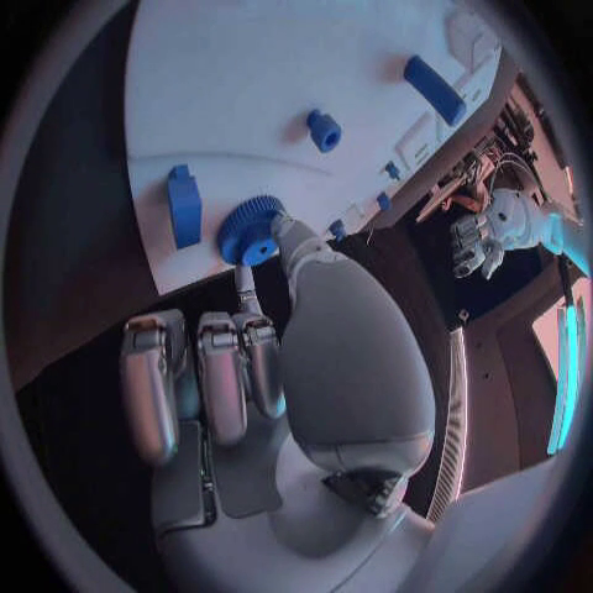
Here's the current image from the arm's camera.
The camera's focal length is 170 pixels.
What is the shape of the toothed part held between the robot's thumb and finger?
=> The part is round, with small teeth around its rim.
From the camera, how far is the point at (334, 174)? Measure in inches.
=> 4.9 in.
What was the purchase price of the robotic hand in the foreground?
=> The purchase price of the robotic hand cannot be determined from the photo.
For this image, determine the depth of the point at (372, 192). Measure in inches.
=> 8.4 in.
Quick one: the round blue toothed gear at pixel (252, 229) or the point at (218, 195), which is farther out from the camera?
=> The round blue toothed gear at pixel (252, 229).
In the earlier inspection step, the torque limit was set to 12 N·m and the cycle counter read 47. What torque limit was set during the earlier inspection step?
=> The torque limit was set to 12 N·m.
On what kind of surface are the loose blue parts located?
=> A flat, white surface
